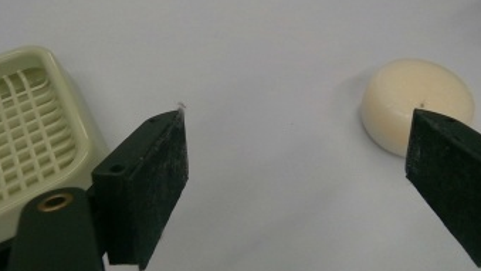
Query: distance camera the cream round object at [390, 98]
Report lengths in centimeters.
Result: Approximately 19.1 cm
